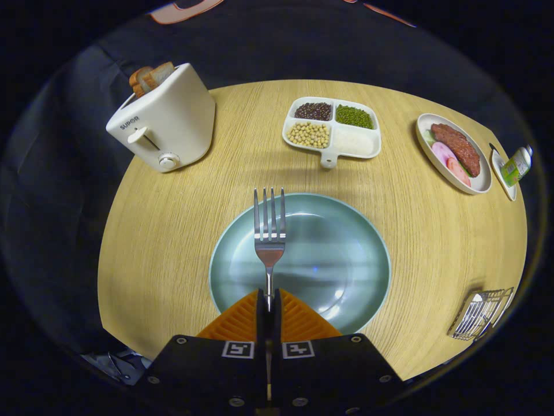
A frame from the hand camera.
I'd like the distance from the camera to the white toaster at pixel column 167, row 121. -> 0.207 metres
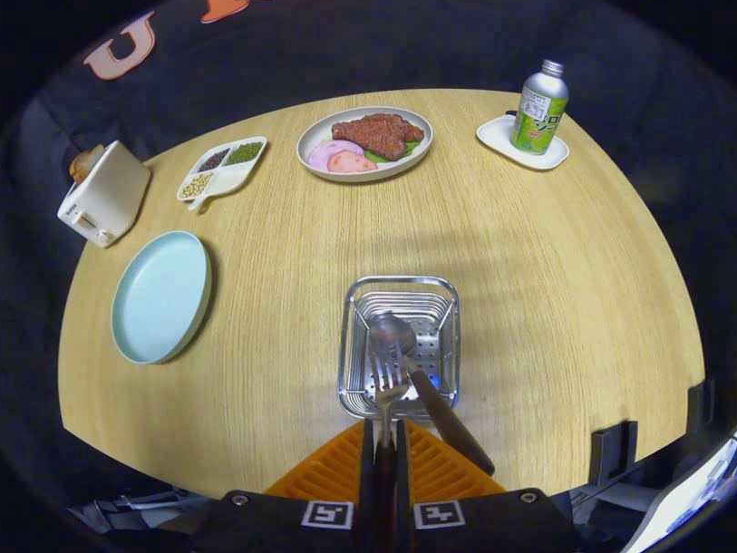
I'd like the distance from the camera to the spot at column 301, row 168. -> 0.426 metres
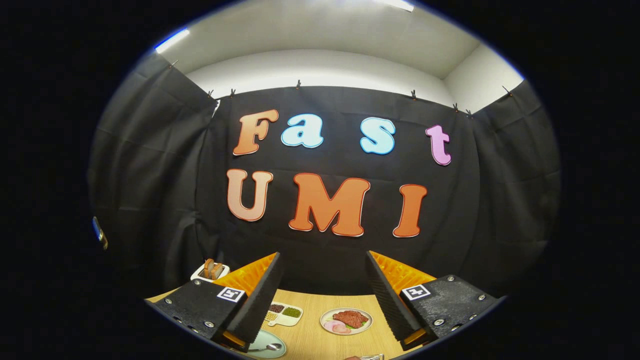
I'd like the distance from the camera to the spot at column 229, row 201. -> 0.842 metres
